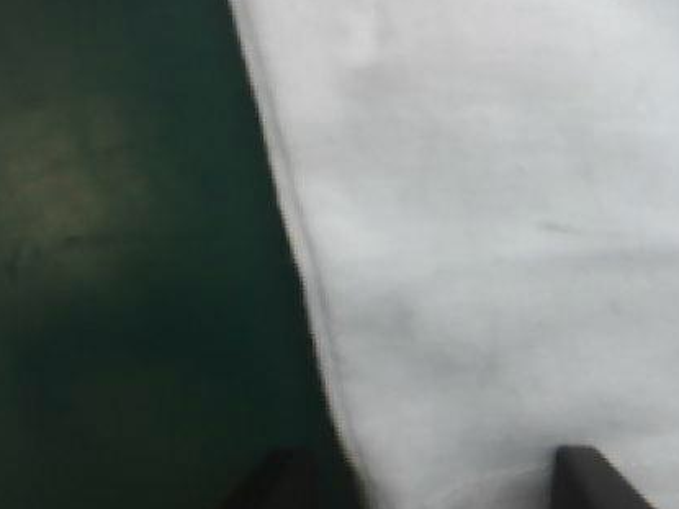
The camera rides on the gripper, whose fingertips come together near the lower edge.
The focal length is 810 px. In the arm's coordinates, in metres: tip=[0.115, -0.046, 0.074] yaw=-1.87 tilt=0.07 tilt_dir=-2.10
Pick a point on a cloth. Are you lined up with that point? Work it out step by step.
Cloth: pixel (620, 200)
Spot straight below the gripper: (440, 504)
Error right in the picture: about 0.026 m
Error up in the picture: about 0.045 m
Picture right, in the arm's axes = (cos(yaw), sin(yaw)) = (cos(-1.87), sin(-1.87)) = (-0.295, -0.956)
Picture up, in the arm's axes = (-sin(yaw), cos(yaw)) = (0.956, -0.295)
Move = error right * picture right + error up * picture up = 0.026 * (-0.295, -0.956) + 0.045 * (0.956, -0.295) = (0.035, -0.038) m
New position = tip + move = (0.115, -0.046) + (0.035, -0.038) = (0.150, -0.084) m
Distance to move = sqrt(0.035^2 + (-0.038)^2) = 0.052 m
Lined up (within 0.02 m)? 0.052 >= 0.02, so no
